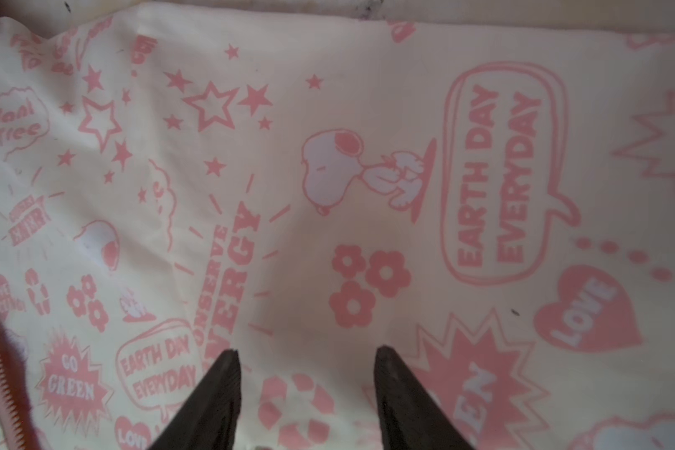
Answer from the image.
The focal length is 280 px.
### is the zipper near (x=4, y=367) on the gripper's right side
no

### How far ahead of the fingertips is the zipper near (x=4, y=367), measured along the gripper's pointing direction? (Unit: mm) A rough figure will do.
around 63 mm

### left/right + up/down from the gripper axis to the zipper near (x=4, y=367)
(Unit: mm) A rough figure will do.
left by 205 mm, then down by 86 mm

